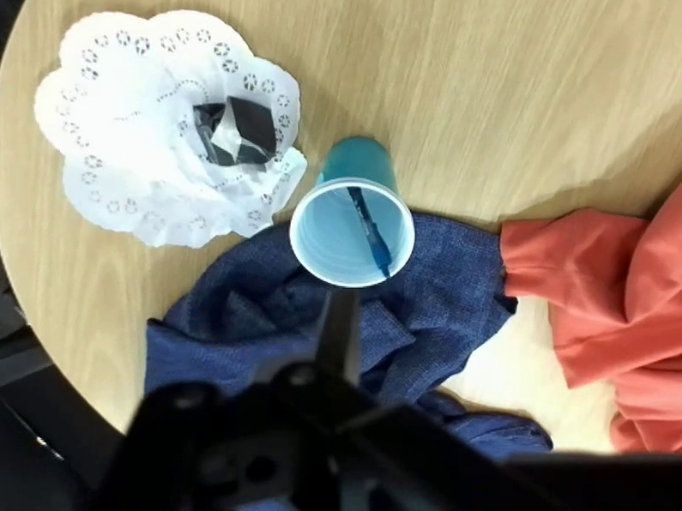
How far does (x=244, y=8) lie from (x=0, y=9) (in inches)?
38.94

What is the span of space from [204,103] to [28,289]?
295 mm

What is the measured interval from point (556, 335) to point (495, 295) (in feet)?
0.306

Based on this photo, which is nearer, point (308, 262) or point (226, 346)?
point (308, 262)

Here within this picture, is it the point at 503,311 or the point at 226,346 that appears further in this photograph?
the point at 503,311

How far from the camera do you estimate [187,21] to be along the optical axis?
1.721 feet

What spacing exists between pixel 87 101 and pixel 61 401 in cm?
76.9

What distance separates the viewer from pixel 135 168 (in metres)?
0.590

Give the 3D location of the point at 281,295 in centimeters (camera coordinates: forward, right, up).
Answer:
(64.1, -5.8, -4.0)

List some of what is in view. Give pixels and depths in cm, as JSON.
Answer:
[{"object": "crinkled shiny black scrap", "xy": [254, 130], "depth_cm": 54.8}]

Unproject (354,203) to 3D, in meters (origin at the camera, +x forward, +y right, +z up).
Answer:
(0.546, 0.013, 0.045)

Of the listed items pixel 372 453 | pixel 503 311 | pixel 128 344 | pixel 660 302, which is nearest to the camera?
pixel 372 453

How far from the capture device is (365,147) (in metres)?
0.553

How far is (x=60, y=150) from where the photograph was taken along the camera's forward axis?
0.592m

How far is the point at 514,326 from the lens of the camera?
703 millimetres

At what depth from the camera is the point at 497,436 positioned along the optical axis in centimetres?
76.1

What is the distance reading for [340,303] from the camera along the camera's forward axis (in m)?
0.148

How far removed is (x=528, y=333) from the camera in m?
0.709
